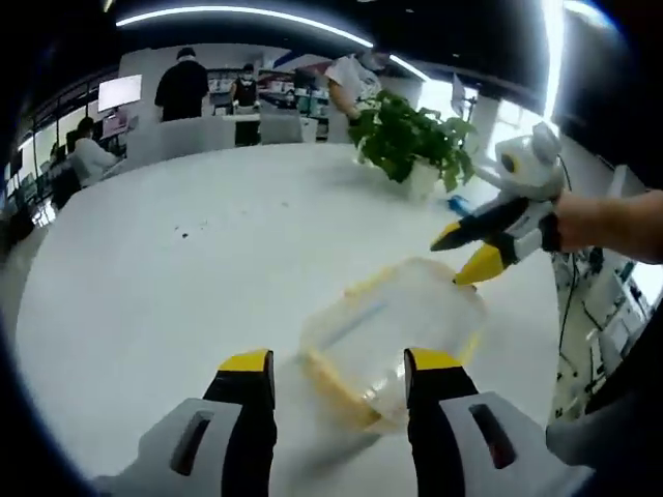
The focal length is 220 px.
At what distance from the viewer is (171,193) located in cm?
40.2

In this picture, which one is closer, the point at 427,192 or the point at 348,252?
the point at 348,252

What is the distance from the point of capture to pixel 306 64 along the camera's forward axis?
150.55 inches

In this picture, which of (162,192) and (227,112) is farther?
(227,112)

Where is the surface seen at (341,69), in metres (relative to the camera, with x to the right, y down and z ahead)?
(0.017, -1.122, 1.040)

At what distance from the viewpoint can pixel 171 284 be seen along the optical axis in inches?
8.60

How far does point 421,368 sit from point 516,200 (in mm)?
234

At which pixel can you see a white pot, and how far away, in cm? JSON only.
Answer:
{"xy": [423, 180], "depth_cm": 52.7}

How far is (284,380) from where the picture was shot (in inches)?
6.64

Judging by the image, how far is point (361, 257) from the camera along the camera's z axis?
13.19 inches

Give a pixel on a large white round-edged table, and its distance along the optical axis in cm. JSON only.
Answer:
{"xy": [207, 259], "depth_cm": 26.8}

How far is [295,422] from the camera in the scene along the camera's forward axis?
138 millimetres

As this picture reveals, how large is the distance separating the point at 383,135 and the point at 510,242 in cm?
46.3

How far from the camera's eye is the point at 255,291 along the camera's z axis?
0.245 meters

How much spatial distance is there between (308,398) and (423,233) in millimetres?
385

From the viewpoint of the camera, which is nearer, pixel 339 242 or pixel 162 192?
pixel 339 242

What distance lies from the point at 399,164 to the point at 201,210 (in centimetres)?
48.4

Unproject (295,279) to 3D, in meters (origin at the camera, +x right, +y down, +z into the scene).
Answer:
(-0.055, 0.039, 0.275)

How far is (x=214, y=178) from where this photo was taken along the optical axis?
0.497 meters
